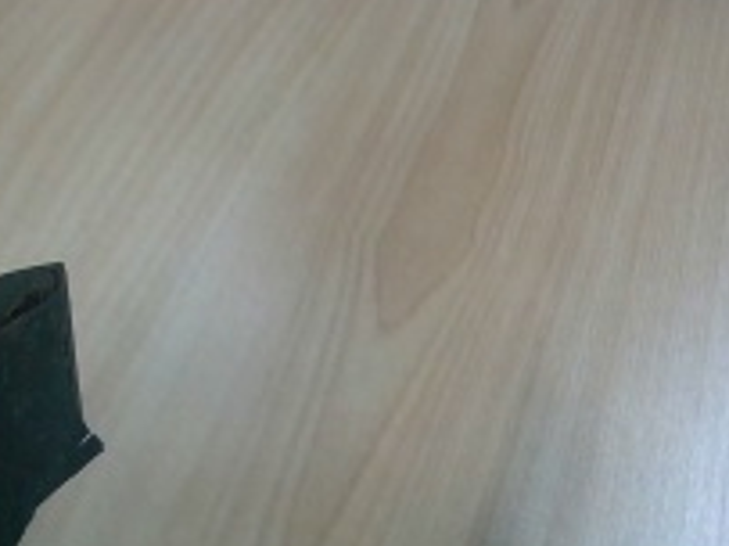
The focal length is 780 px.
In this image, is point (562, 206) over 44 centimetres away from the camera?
No
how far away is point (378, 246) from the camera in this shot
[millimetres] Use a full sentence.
From the lens, point (378, 246) is about 200 millimetres away.
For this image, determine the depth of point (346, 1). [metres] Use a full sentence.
The camera sees point (346, 1) at a depth of 0.255 metres.
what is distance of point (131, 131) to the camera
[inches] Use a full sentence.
The depth of point (131, 131) is 8.8 inches.
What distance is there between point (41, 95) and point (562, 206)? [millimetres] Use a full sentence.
The vector from point (41, 95) to point (562, 206) has a length of 155 millimetres.
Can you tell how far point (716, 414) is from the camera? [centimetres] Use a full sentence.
Along the camera's viewing axis, point (716, 414) is 17.4 centimetres out.
